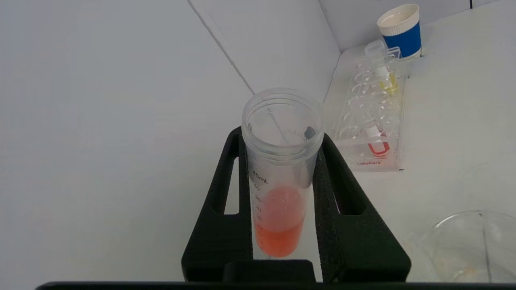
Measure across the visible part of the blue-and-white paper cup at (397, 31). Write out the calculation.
Physical size ≈ 7.0 cm
Edge pixels: (381, 32), (419, 30)
Apparent size = √((419 − 381)² + (32 − 30)²) = 38 px
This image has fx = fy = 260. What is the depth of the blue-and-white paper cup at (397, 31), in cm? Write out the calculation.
Depth = focal length × physical size / apparent size = 260 × 7.0 / 38 = 47.9 cm
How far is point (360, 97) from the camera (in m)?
0.441
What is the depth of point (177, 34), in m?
0.312
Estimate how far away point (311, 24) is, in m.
0.578
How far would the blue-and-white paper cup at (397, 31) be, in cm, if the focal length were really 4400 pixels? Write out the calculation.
Depth = focal length × physical size / apparent size = 4400 × 7.0 / 38 = 810.5 cm
